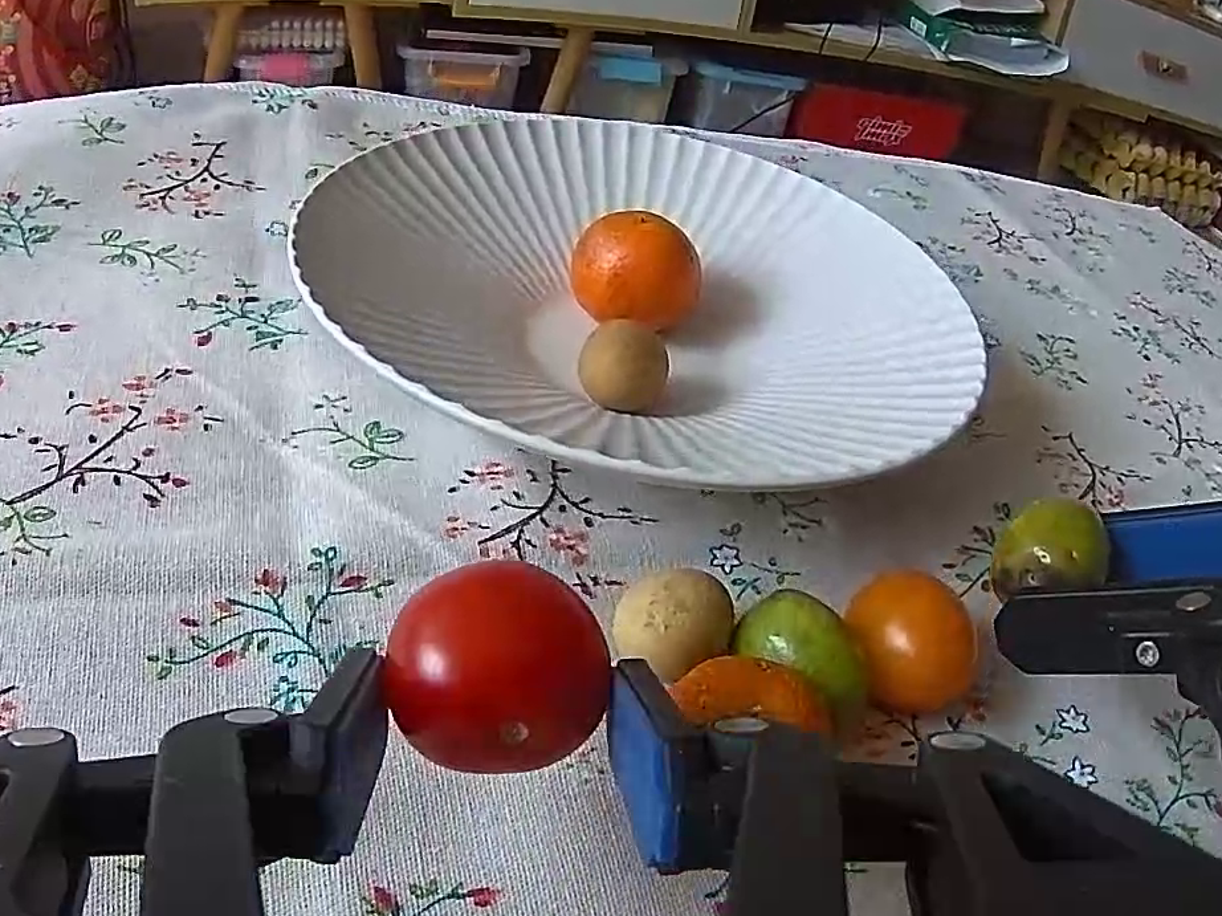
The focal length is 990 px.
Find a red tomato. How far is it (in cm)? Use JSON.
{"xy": [496, 664], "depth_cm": 14.0}
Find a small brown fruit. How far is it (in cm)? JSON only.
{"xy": [622, 366], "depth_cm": 27.1}
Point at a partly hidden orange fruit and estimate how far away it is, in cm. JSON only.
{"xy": [911, 638], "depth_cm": 20.5}
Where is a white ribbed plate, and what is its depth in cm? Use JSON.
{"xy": [394, 233], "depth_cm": 30.7}
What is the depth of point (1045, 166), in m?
1.428
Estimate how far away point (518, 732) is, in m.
0.140
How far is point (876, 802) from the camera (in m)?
0.092
